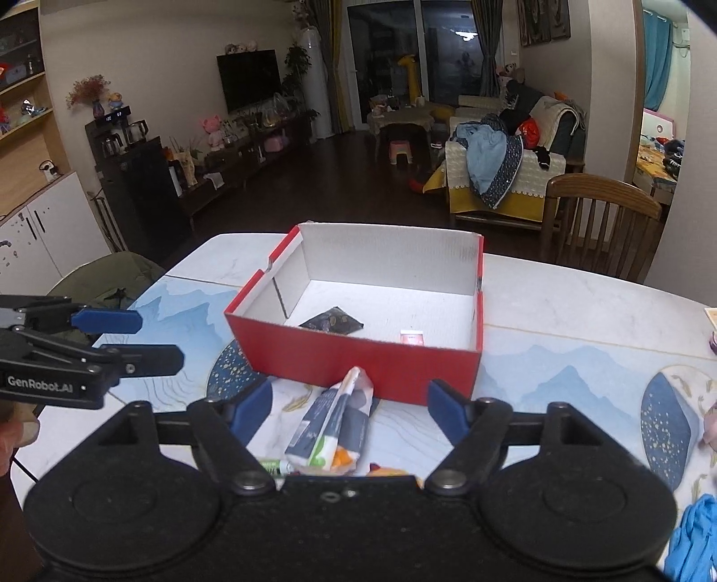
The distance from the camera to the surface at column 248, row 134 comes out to 323.4 cm.
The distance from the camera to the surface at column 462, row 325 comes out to 44.9 cm.
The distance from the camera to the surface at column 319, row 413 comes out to 33.6 cm.
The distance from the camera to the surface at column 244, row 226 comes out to 244.5 cm.
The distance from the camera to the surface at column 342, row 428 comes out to 30.0 cm.
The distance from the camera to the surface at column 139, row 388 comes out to 42.9 cm.
